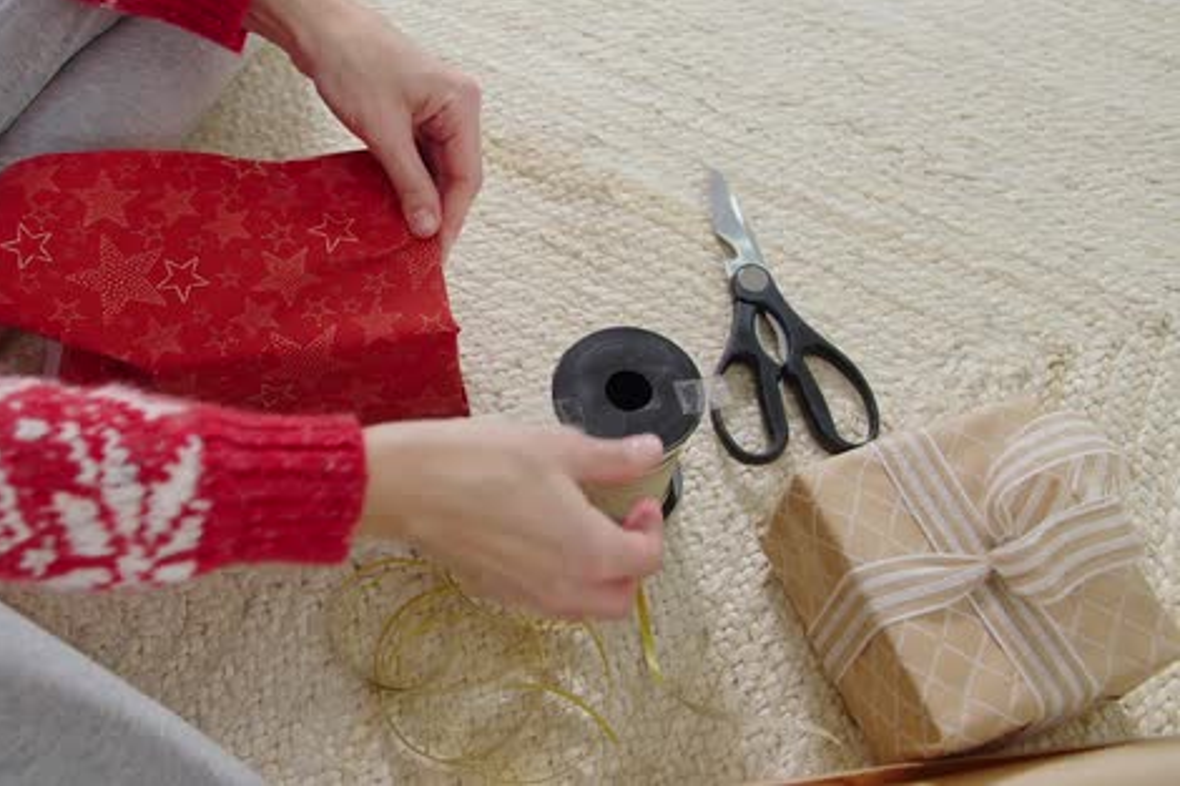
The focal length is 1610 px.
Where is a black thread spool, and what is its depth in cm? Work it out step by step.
Position in the image: (631, 405)
Endpoints: (608, 330), (664, 513)
Apparent size = √((664 − 608)² + (513 − 330)²) = 191 px
Actual size ≈ 9.8 cm
Distance = focal length × actual size / apparent size = 1610 × 9.8 / 191 = 82.6 cm
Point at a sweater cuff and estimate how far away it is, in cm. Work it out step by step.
Position in the image: (279, 488)
Endpoints: (204, 495), (365, 475)
Apparent size = √((365 − 204)² + (495 − 475)²) = 162 px
Actual size ≈ 7.0 cm
Distance = focal length × actual size / apparent size = 1610 × 7.0 / 162 = 69.6 cm
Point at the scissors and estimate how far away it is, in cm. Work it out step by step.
Position in the image: (792, 347)
Endpoints: (711, 172), (832, 453)
Apparent size = √((832 − 711)² + (453 − 172)²) = 306 px
Actual size ≈ 19.0 cm
Distance = focal length × actual size / apparent size = 1610 × 19.0 / 306 = 100.0 cm
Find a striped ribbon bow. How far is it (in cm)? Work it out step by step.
Position in the image: (995, 551)
Endpoints: (817, 649), (1123, 483)
Apparent size = √((1123 − 817)² + (649 − 483)²) = 348 px
Actual size ≈ 18.6 cm
Distance = focal length × actual size / apparent size = 1610 × 18.6 / 348 = 86.1 cm
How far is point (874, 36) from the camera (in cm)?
114.9
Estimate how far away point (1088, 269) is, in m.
1.074
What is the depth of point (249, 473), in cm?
68.2
